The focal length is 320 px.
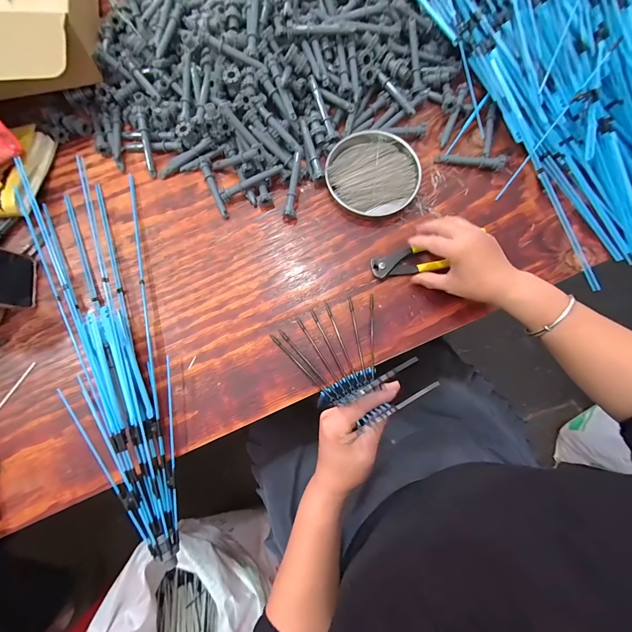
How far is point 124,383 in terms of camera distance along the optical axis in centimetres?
38.0

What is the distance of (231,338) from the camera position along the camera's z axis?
1.390 feet

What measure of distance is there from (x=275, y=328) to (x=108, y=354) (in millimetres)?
200

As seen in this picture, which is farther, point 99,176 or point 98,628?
point 98,628

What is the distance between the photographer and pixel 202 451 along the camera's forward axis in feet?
3.57

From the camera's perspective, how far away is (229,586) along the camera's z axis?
587mm

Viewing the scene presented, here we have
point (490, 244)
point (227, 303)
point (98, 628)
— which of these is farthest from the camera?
point (98, 628)

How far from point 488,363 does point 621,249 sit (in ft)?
2.55

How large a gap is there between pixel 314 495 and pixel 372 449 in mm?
77

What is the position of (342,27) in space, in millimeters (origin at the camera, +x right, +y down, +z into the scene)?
(38, -410, 452)

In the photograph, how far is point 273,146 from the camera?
450mm

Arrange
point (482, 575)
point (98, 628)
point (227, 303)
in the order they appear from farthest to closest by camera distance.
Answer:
1. point (98, 628)
2. point (227, 303)
3. point (482, 575)

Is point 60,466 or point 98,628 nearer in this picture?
point 60,466

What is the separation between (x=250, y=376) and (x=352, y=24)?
51.1 cm

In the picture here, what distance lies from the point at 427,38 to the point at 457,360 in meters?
0.52

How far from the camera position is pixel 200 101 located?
462 millimetres

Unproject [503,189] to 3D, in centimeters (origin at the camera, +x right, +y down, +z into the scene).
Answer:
(27.1, -18.2, 45.9)

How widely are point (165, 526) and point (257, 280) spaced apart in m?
0.31

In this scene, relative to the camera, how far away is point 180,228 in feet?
1.50

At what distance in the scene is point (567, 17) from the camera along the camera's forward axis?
0.41m

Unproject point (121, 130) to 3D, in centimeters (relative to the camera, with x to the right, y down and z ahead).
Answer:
(-29.6, -28.3, 48.4)

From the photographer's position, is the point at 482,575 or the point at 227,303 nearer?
the point at 482,575

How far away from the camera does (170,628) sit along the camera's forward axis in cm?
74.8
